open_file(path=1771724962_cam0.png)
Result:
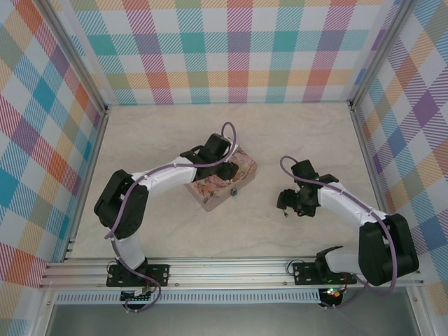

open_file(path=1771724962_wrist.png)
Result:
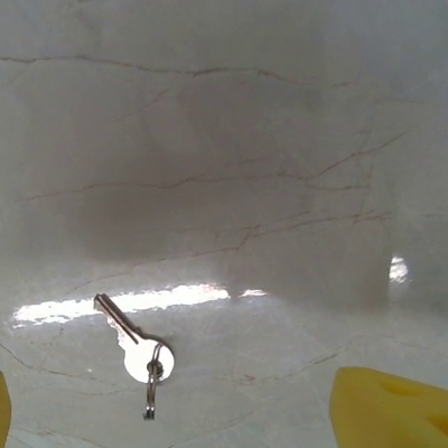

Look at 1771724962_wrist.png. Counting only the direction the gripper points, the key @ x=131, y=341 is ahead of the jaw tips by 3.0 centimetres.
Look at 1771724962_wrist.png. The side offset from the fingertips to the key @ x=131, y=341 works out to 1.0 centimetres to the left.
